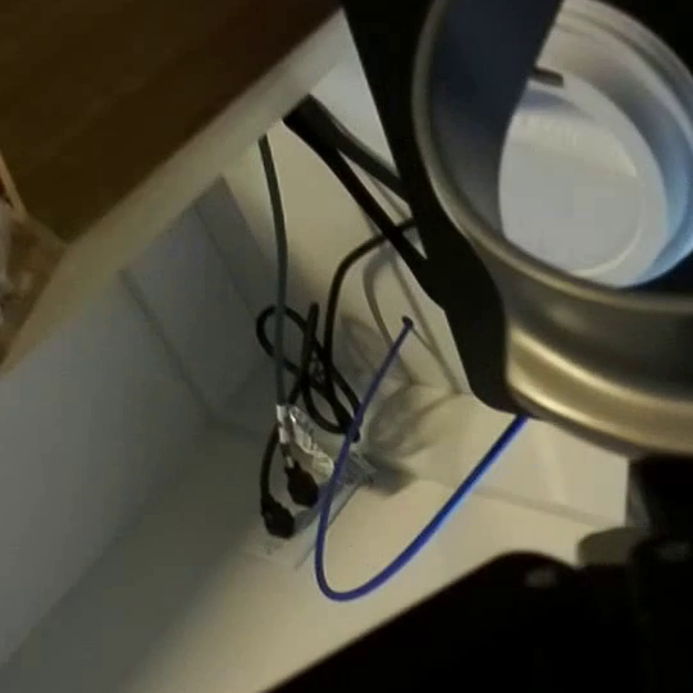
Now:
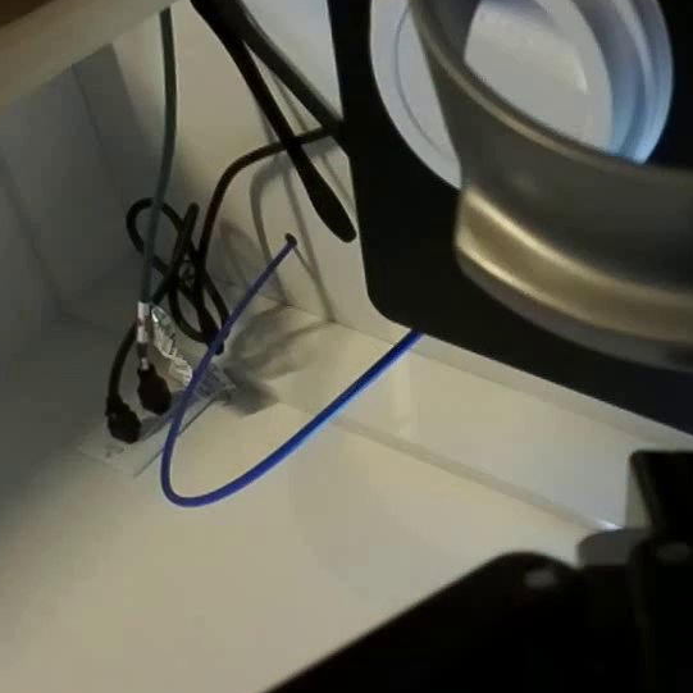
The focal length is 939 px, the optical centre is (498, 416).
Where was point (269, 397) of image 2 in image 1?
[409, 476]
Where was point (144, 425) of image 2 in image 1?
[297, 520]
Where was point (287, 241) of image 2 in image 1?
[404, 323]
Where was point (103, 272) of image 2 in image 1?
[242, 378]
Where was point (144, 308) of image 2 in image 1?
[281, 410]
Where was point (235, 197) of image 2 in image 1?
[350, 291]
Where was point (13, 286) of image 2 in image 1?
[165, 406]
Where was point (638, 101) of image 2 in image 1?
[691, 180]
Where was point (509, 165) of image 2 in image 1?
[542, 301]
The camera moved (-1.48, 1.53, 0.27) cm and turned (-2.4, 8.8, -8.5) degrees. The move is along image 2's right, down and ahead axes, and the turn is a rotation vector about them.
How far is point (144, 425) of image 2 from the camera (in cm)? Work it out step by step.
Same point in image 1: (297, 520)
Lens distortion: small
With the camera's turn undone = (297, 520) rotated by (2.4, -8.8, 8.5) degrees = (130, 441)
Parallax in y = 441 − 425 = 16 px
Pixels from centre = 441 − 416 = 25 px
Depth = (focal length × move down − pixels from centre × move ahead) / parallax = (939 × 1.53 − 25 × 0.27) / 16 = (1436.67 − 6.75) / 16 = 1429.92 / 16 = 89.4 cm
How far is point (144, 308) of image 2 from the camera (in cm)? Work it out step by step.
Same point in image 1: (281, 410)
Lens distortion: small
With the camera's turn undone = (281, 410) rotated by (2.4, -8.8, 8.5) degrees = (129, 325)
Parallax in y = 325 − 308 = 17 px
Pixels from centre = 325 − 416 = -91 px
Depth = (focal length × move down − pixels from centre × move ahead) / parallax = (939 × 1.53 − (-91) × 0.27) / 17 = (1436.67 − (-24.57)) / 17 = 1461.24 / 17 = 86.0 cm
